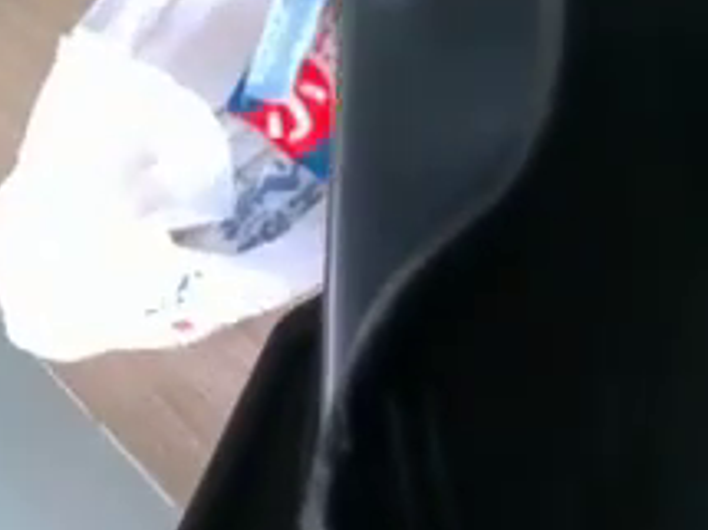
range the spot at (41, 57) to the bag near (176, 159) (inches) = 10
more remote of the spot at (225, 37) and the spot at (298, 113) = spot at (225, 37)
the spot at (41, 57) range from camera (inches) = 29
